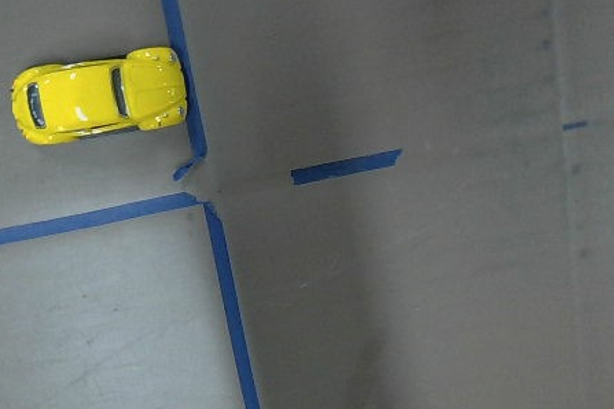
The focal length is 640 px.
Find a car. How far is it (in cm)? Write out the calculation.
Pixel: (65, 103)
Endpoints: (13, 111), (185, 82)
Apparent size = sqrt((185 - 13)**2 + (111 - 82)**2) = 174 px
Actual size ~ 10.7 cm
Distance from the camera = focal length * actual size / apparent size = 640 * 10.7 / 174 = 39.4 cm
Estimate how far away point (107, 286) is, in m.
0.439
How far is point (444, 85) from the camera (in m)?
0.418
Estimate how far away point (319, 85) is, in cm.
41.6
